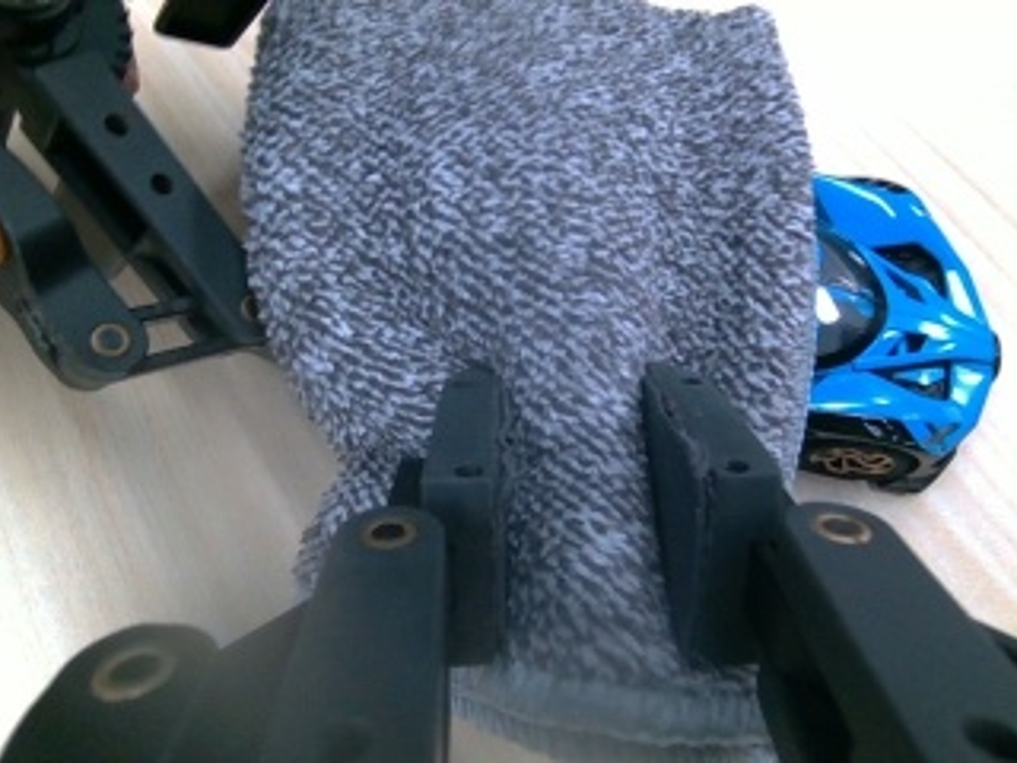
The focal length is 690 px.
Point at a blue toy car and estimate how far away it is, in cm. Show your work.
Position in the image: (907, 341)
Endpoints: (897, 491), (911, 192)
Apparent size = sqrt((911 - 897)^2 + (491 - 192)^2) = 299 px
Physical size: about 6.8 cm
Depth = focal length * physical size / apparent size = 690 * 6.8 / 299 = 15.7 cm
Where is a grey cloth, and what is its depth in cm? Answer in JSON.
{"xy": [529, 160], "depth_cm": 10.1}
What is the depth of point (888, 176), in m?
0.19
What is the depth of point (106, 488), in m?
0.15
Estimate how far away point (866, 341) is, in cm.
14.6
